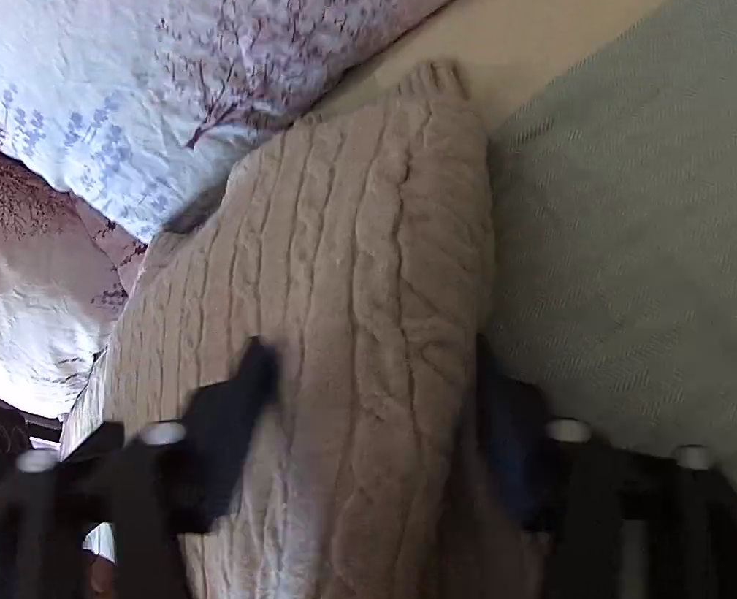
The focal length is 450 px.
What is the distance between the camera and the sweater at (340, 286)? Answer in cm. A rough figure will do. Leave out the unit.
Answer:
11
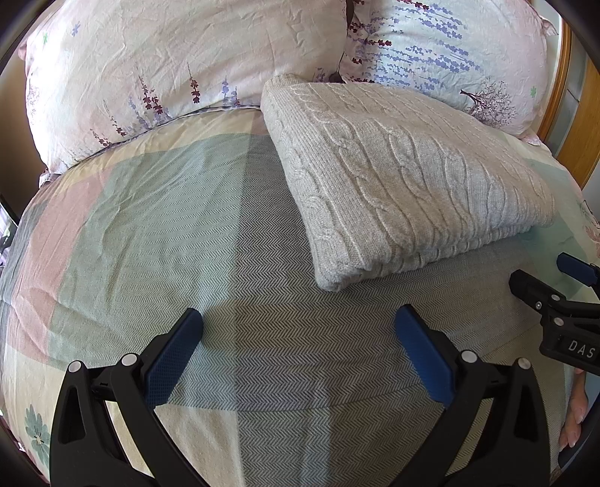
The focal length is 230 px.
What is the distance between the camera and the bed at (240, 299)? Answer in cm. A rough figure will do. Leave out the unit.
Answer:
12
